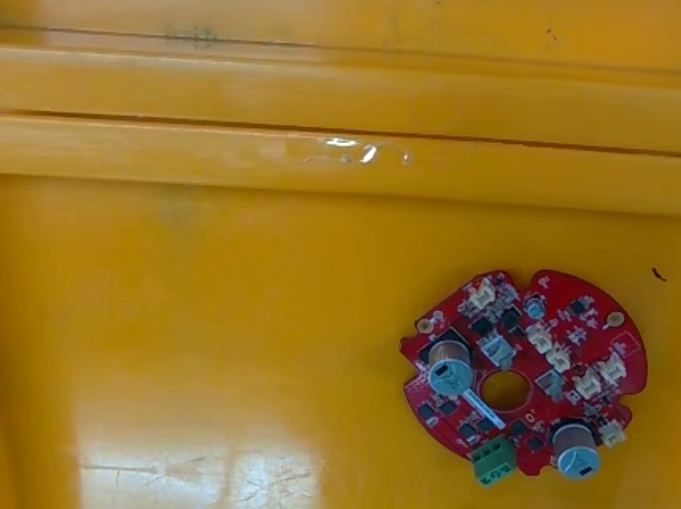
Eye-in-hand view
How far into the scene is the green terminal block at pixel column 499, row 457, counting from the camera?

25.1 cm.

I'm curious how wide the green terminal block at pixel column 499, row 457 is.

1.9 cm.

